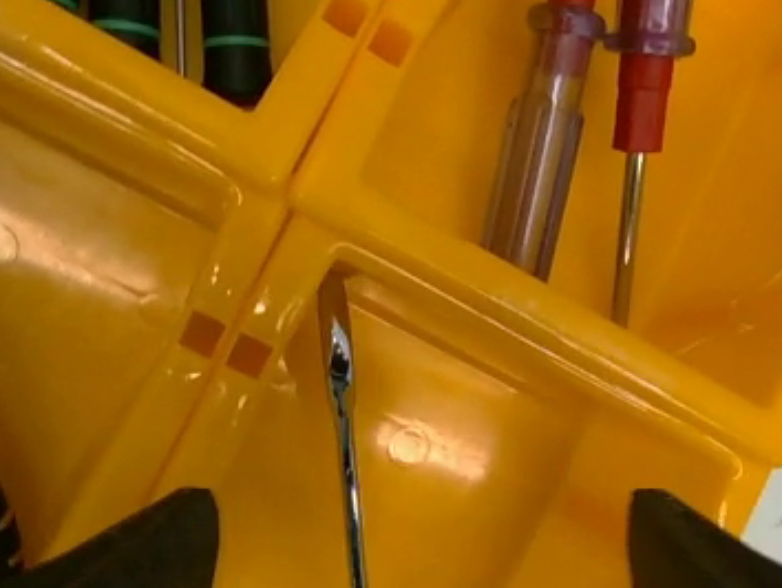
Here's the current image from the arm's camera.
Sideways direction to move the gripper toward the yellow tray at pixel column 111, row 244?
Left.
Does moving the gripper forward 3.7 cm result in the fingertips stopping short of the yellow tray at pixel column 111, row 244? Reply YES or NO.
YES.
